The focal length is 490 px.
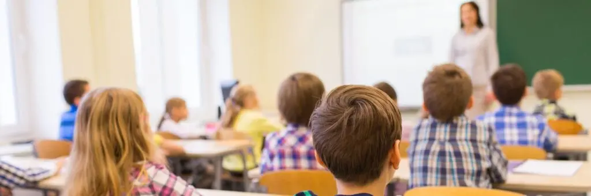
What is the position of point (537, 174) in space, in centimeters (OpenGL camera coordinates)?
(109, -34, -220)

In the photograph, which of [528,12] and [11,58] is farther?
[528,12]

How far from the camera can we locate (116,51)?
448 cm

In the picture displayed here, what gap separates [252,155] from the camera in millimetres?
3859

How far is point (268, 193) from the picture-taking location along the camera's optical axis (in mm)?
2129

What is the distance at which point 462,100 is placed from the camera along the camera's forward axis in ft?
6.88

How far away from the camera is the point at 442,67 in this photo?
2.21 m

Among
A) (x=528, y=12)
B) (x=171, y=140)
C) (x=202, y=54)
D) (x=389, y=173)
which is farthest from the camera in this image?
(x=202, y=54)

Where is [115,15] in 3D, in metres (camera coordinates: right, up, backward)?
(-1.64, 0.75, -4.46)

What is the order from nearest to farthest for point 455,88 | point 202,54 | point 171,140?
point 455,88, point 171,140, point 202,54

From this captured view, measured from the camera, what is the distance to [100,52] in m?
4.36

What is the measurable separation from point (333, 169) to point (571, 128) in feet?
10.4

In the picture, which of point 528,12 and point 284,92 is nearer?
point 284,92

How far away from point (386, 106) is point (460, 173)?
1206 millimetres

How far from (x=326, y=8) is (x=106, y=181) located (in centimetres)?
475

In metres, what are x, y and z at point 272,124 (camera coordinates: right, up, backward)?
(-0.18, -0.21, -3.86)

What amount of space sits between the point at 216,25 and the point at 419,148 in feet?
14.5

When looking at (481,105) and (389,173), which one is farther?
(481,105)

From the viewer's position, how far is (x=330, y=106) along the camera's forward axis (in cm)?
102

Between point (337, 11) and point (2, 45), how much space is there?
3.55 metres

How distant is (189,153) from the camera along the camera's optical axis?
132 inches

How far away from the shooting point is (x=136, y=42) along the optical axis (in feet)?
16.3

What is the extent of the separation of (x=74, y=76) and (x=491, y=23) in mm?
4039
